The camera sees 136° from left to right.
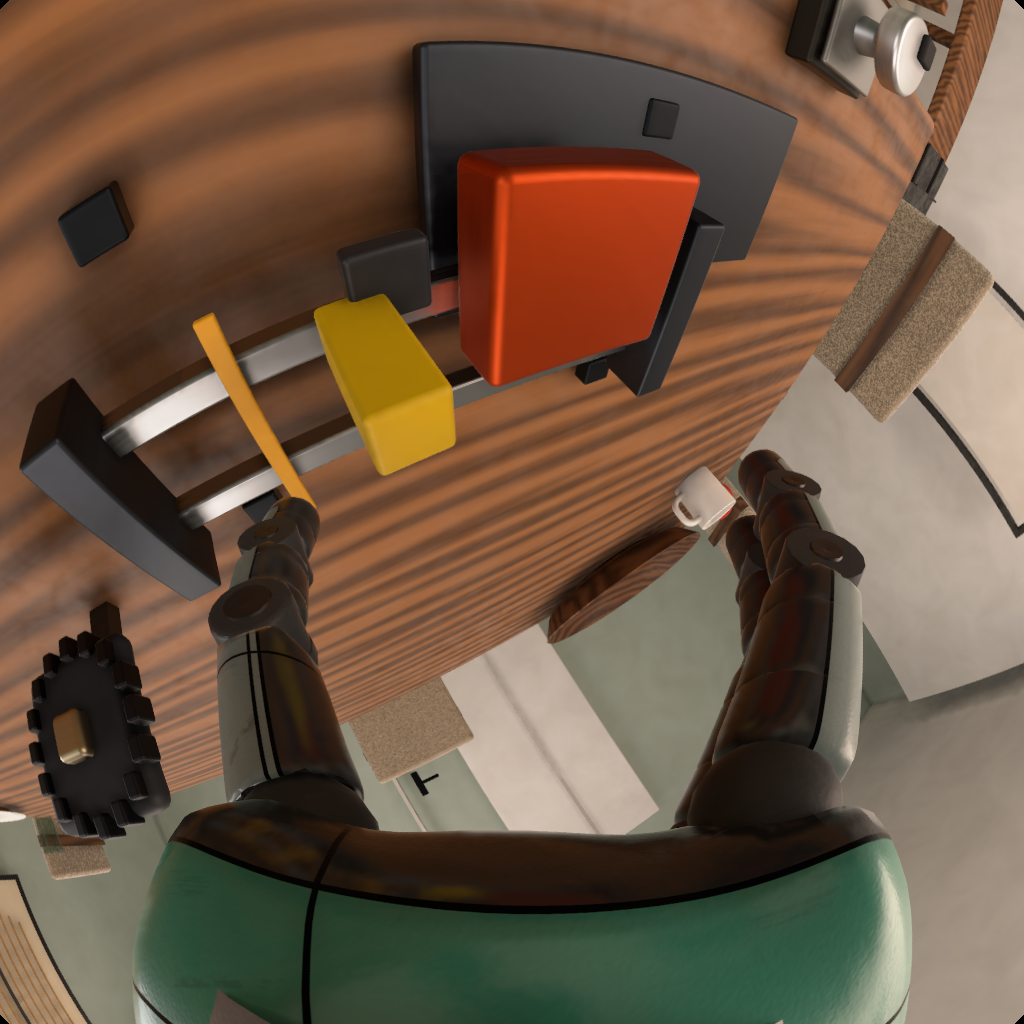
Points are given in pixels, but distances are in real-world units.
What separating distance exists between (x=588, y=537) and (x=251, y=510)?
533 millimetres

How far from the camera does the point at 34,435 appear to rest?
77 millimetres

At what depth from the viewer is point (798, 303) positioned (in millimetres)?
402

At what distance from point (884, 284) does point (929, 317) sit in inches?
4.56

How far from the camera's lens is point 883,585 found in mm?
2251

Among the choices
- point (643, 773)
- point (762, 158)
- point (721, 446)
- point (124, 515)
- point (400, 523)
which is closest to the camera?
point (124, 515)

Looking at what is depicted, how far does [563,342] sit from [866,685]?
181.67 inches

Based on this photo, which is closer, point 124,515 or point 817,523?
point 817,523

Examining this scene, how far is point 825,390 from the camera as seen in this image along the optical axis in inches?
86.94

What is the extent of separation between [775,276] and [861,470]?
107.87 inches

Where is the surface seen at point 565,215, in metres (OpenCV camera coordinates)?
(0.017, -0.092, 0.112)

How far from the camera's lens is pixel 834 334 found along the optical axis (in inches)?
27.77

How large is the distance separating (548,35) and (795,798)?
0.230 metres

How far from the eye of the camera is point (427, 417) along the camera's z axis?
0.096 meters

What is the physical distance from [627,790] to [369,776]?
1.800 metres

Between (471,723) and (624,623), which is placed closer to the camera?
(471,723)

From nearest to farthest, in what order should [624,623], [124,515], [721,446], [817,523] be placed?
1. [817,523]
2. [124,515]
3. [721,446]
4. [624,623]

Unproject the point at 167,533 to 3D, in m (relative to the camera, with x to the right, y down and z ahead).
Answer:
(-0.144, 0.009, 0.141)

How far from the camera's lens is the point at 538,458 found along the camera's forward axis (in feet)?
1.255

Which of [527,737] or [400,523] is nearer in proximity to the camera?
[400,523]

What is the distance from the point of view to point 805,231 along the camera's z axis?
0.940ft

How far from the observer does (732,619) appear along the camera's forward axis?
3269mm

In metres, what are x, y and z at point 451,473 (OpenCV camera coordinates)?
(-0.046, -0.029, 0.328)
